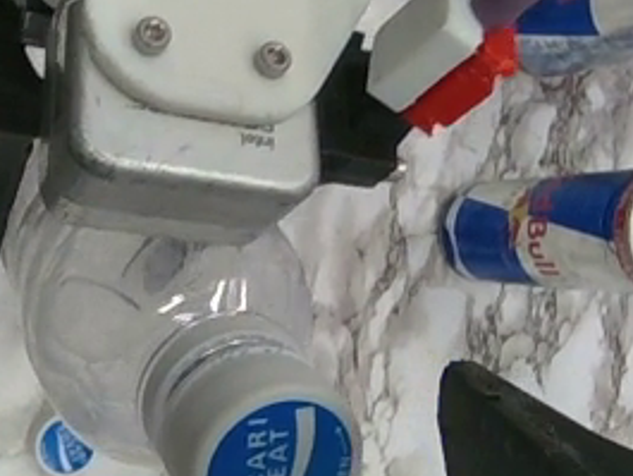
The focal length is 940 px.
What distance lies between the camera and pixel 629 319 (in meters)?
0.562

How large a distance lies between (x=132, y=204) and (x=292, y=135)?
0.091ft

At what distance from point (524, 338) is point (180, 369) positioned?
1.309 ft

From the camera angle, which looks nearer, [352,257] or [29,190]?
[29,190]

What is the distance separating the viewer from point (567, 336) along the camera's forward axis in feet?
1.776

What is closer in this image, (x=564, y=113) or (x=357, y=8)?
(x=357, y=8)

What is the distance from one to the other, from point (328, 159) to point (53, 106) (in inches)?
1.80

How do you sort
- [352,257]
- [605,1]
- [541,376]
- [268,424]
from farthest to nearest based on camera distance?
[541,376] → [352,257] → [605,1] → [268,424]

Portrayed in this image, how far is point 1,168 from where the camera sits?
229mm

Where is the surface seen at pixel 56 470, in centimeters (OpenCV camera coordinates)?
(-11.4, 10.1, 39.8)

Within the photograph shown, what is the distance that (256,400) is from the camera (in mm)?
140

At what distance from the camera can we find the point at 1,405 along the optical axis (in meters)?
0.402

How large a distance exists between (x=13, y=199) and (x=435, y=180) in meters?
0.296

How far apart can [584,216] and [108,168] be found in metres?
0.301

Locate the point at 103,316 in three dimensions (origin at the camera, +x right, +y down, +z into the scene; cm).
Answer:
(-4.0, 1.5, 17.4)

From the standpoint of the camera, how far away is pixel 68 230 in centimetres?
18.6

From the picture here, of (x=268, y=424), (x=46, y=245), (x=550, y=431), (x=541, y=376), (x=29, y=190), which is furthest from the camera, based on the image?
(x=541, y=376)

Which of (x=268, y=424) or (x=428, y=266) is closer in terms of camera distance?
(x=268, y=424)

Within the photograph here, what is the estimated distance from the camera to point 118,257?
0.580 ft

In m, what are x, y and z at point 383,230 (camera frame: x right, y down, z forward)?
(0.033, -0.003, 0.488)

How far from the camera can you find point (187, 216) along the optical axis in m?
0.152

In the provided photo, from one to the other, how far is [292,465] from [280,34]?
0.068 m

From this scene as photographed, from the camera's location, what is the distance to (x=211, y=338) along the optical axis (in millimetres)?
158
